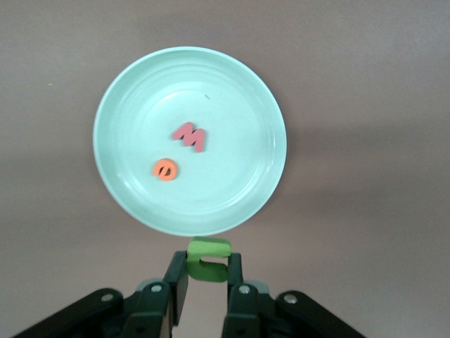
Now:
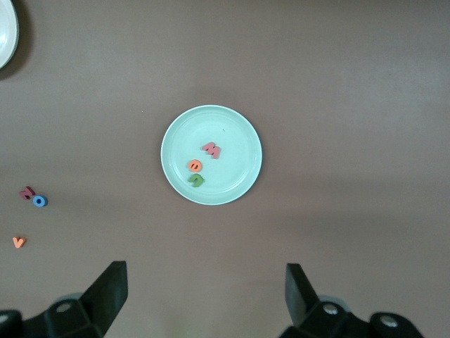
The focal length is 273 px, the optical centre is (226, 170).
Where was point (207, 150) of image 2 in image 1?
[182, 138]
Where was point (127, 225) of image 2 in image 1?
[75, 282]
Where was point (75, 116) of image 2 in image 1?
out of view
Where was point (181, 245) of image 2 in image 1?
hidden
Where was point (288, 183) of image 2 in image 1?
[337, 175]
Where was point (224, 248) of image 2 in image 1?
hidden
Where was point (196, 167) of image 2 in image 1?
[168, 172]
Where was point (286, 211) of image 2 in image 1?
[337, 223]
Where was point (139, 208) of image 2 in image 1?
[88, 252]
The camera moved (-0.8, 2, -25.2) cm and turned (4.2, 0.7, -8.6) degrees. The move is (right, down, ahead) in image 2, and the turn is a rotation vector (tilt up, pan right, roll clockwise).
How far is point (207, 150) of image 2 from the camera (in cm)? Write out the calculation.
Same point in image 1: (182, 138)
Lens distortion: small
With the camera's turn undone = (182, 138) rotated by (-4.2, -0.7, 8.6) degrees = (183, 152)
Parallax in x = 183 - 207 = -24 px
Pixels from centre = 183 - 226 = -43 px
Depth = (focal length * move right - pixels from centre * move ahead) / parallax = (273 * (-0.8) - (-43) * (-25.2)) / (-24) = (-218.4 - 1083.6) / (-24) = -1302 / (-24) = 54.2 cm
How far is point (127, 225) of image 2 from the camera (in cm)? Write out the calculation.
Same point in image 1: (75, 282)
Lens distortion: small
With the camera's turn undone = (75, 282) rotated by (-4.2, -0.7, 8.6) degrees = (49, 282)
Parallax in x = 49 - 127 = -78 px
Pixels from centre = 49 - 226 = -177 px
Depth = (focal length * move right - pixels from centre * move ahead) / parallax = (273 * (-0.8) - (-177) * (-25.2)) / (-78) = (-218.4 - 4460.4) / (-78) = -4678.8 / (-78) = 60.0 cm
